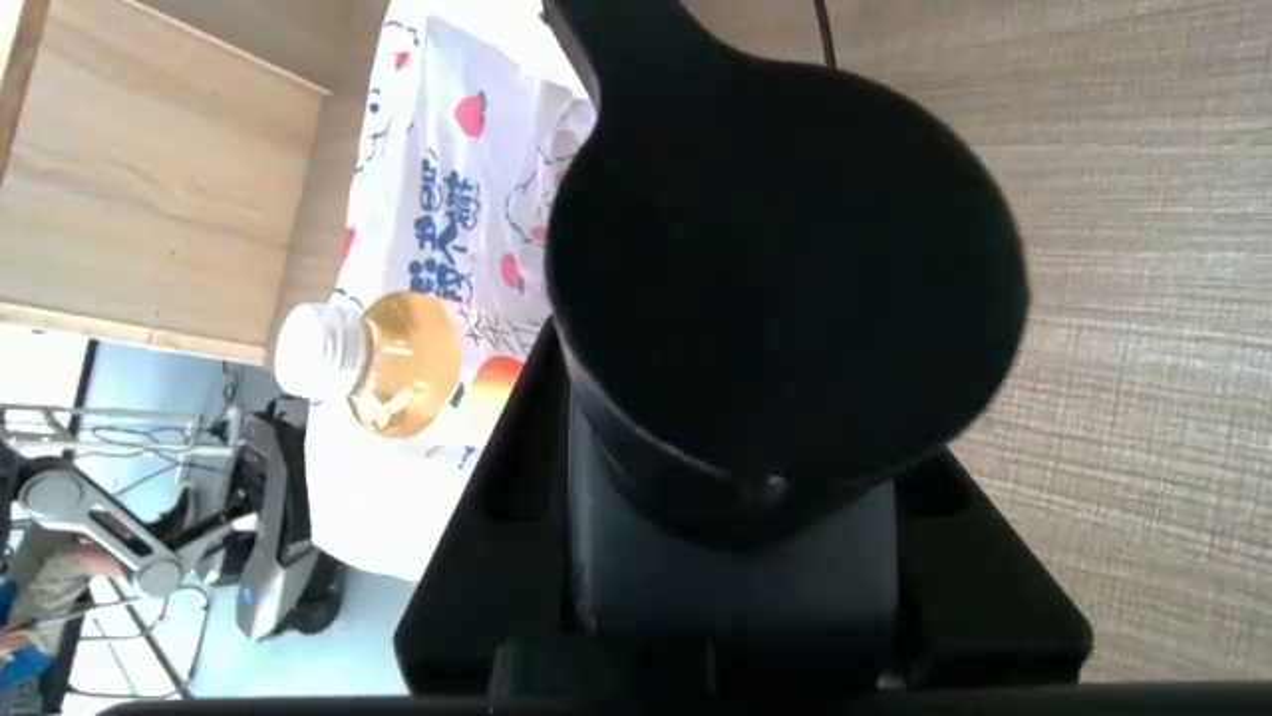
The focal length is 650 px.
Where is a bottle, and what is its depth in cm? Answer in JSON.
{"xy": [422, 358], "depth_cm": 28.7}
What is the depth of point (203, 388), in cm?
249.8
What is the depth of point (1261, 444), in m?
0.20
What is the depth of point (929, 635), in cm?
7.1
